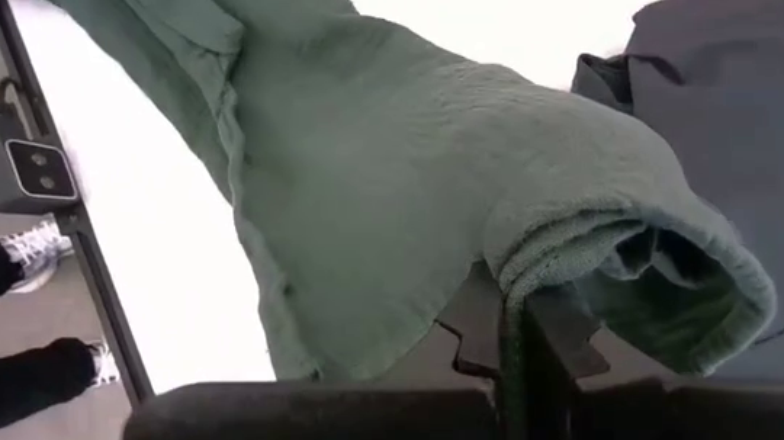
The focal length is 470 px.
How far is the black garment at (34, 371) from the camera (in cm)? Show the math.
Actual size ≈ 14.0 cm
Edge pixels: (29, 351), (45, 408)
Size in the image = √((45 - 29)² + (408 - 351)²) = 59 px
Distance from the camera = focal length · actual size / size in the image = 470 · 14.0 / 59 = 111.5 cm
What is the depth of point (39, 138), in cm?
35.0
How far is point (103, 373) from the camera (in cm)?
117.9
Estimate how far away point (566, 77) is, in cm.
38.7
